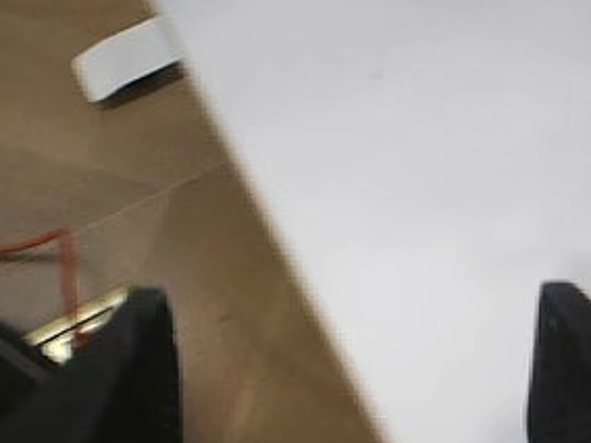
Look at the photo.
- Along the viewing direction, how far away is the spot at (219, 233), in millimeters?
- 1255 millimeters
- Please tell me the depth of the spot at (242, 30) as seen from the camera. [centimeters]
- 32.7 centimeters
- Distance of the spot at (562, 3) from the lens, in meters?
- 0.325 meters
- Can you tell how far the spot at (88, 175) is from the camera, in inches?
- 50.8 inches
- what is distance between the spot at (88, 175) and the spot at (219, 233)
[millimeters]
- 183 millimeters
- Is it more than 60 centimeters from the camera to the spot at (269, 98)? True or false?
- false
